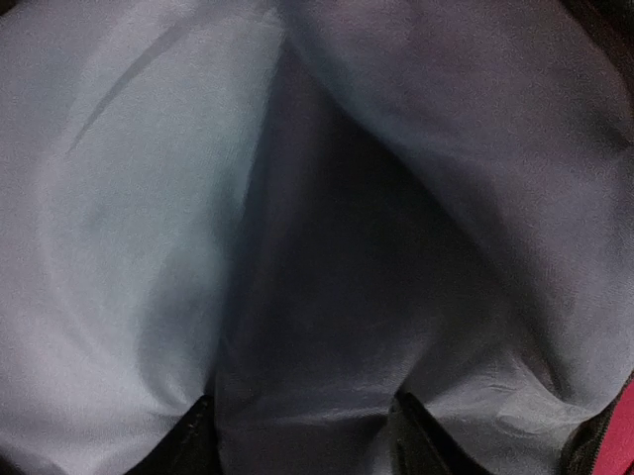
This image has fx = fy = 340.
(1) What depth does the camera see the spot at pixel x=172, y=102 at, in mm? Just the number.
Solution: 80
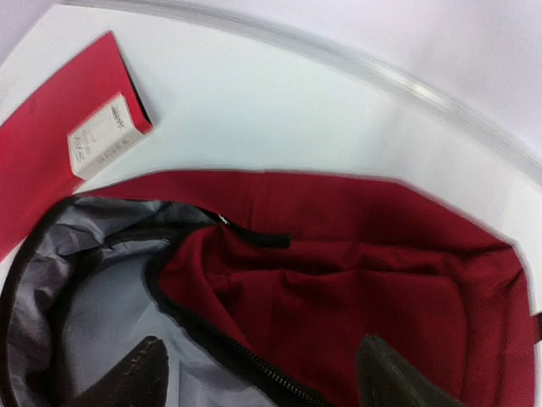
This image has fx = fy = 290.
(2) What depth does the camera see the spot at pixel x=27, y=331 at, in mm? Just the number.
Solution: 178
